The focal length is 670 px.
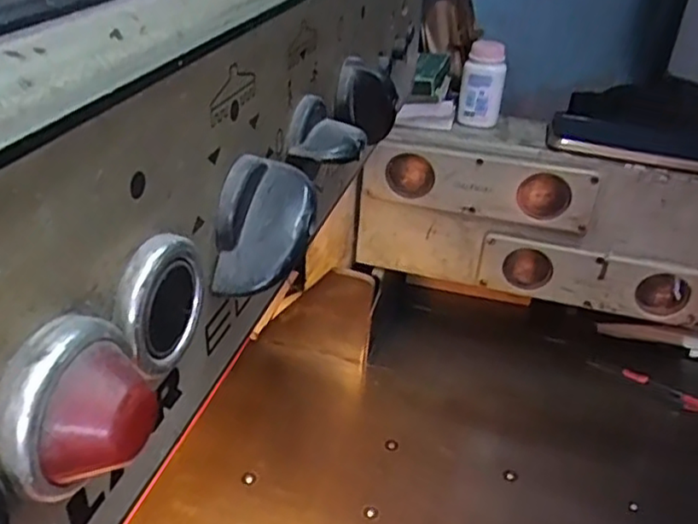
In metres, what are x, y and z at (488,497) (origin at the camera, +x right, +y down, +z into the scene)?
(0.134, 0.225, 0.643)

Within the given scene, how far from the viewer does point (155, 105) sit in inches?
5.93

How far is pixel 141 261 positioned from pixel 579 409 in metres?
0.673

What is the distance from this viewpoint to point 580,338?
839 mm

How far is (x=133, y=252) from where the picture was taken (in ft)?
0.504

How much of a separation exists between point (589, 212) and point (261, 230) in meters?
0.542

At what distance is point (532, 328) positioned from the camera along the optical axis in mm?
864

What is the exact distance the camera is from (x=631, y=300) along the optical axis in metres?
0.712

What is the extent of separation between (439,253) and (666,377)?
1.039ft

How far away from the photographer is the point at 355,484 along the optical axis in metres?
0.653

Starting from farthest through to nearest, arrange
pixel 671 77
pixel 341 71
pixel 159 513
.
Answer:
pixel 671 77 > pixel 159 513 > pixel 341 71

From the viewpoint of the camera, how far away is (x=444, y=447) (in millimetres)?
696

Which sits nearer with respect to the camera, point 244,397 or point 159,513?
point 159,513

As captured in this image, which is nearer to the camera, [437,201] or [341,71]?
[341,71]

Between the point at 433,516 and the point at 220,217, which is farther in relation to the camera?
the point at 433,516

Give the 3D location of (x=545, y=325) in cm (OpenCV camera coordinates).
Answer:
(25.1, 8.1, 85.8)

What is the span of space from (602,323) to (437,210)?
0.895ft

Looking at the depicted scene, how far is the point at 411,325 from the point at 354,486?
28.2cm

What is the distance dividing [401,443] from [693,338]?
1.316 feet

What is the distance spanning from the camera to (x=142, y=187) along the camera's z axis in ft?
0.496

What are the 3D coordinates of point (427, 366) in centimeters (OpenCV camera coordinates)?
(9.7, 12.8, 82.5)

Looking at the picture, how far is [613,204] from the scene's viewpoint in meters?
0.661

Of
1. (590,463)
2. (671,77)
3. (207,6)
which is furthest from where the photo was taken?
(671,77)
